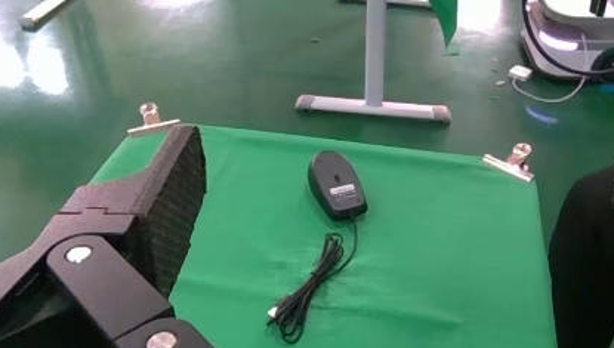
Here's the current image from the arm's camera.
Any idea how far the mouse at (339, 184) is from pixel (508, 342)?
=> 0.9 ft
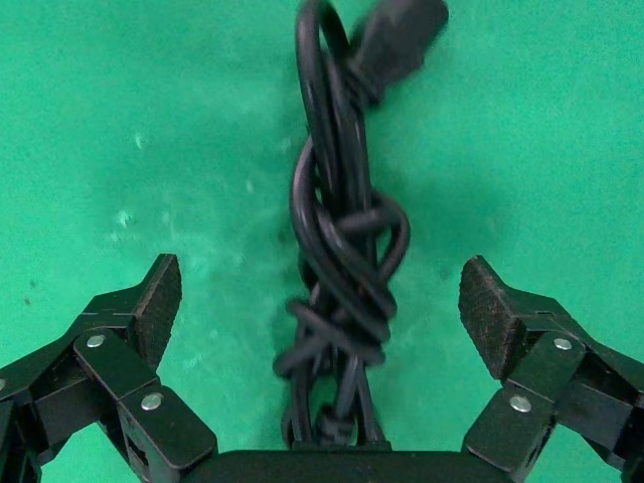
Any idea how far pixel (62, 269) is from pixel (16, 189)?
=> 0.1 ft
